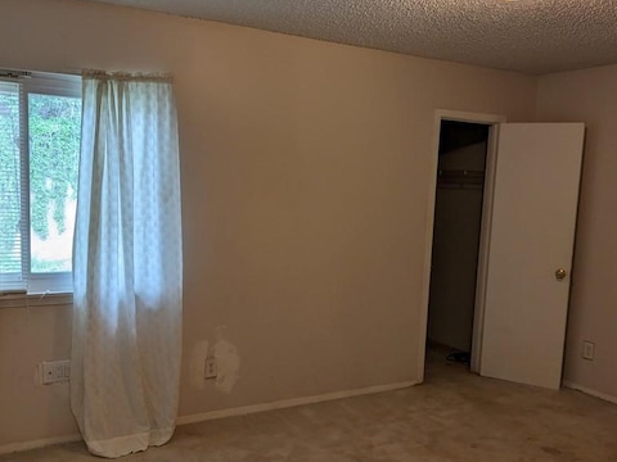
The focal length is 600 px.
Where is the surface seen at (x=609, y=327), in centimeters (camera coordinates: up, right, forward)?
(-67, 207, 408)

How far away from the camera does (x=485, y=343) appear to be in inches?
178

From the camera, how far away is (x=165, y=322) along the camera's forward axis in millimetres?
3216

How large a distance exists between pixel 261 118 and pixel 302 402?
1794 millimetres

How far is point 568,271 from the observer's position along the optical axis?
165 inches

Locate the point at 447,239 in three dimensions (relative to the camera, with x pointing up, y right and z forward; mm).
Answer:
(-76, 1253, 5395)

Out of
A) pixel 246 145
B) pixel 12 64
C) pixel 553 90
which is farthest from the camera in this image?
pixel 553 90

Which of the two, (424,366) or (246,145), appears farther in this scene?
(424,366)

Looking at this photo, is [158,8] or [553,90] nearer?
[158,8]

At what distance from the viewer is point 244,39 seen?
3.46 m

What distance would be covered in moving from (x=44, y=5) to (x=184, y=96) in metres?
0.77

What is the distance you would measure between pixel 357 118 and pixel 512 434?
2.13m

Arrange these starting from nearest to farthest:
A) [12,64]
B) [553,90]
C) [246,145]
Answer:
[12,64] → [246,145] → [553,90]

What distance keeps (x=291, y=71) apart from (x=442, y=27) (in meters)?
0.90

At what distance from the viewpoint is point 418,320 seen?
426 centimetres

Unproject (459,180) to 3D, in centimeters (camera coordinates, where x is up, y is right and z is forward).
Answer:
(44, 131, 523)

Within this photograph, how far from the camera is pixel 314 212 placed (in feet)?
12.4

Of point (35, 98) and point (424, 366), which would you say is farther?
point (424, 366)

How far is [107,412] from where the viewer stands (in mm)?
3077

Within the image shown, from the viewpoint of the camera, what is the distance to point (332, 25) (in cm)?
332

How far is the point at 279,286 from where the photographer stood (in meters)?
3.70

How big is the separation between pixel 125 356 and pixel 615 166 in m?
3.36

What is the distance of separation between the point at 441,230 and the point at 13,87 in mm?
3694
